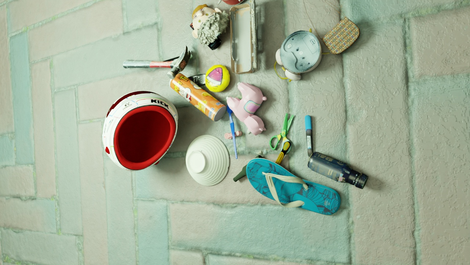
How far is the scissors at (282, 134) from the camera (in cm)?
102.2
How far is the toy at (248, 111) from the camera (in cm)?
105.1
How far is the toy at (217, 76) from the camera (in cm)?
111.9
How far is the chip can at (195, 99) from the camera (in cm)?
113.7
